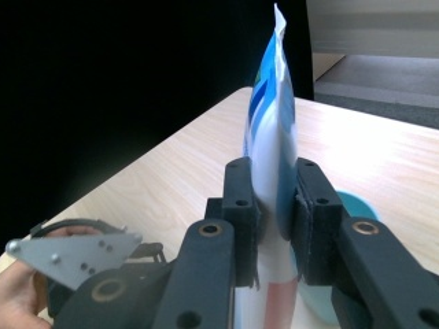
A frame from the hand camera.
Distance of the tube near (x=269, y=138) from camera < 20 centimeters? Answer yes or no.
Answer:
Yes
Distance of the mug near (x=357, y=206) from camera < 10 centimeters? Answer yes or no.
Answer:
No
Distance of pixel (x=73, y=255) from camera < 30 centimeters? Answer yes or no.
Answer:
Yes
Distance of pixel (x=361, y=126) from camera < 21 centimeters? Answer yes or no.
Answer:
No
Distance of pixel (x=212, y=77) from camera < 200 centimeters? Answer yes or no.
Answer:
Yes
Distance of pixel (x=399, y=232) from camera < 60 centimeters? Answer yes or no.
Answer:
Yes
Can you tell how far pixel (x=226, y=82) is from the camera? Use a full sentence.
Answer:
The distance from the camera to pixel (x=226, y=82) is 154.8 centimeters.
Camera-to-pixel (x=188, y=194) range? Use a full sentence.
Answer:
From the lens, pixel (x=188, y=194) is about 49.0 centimeters away.
